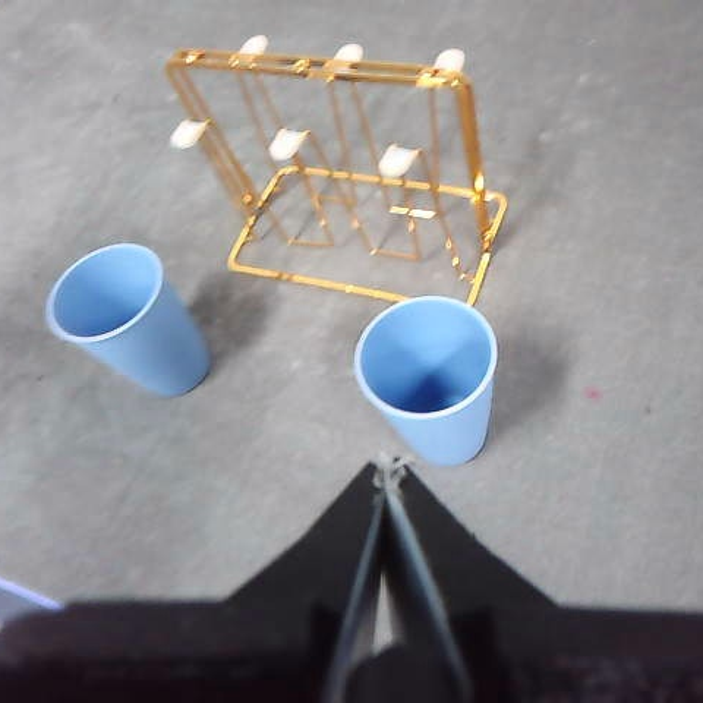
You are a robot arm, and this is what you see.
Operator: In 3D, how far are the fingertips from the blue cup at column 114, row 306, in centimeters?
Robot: roughly 44.0 cm
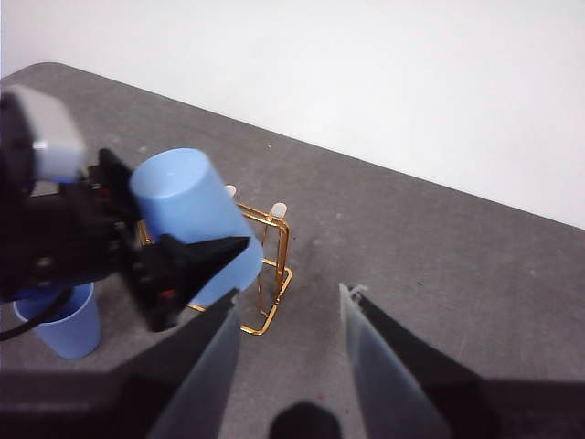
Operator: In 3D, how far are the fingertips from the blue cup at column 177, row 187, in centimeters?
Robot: roughly 17.8 cm
